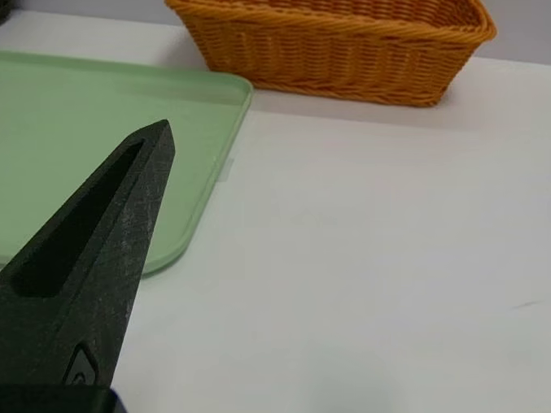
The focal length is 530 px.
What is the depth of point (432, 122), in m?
0.478
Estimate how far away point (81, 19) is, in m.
0.638
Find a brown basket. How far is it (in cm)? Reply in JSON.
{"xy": [321, 31], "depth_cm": 44.4}
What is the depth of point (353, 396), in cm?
24.0
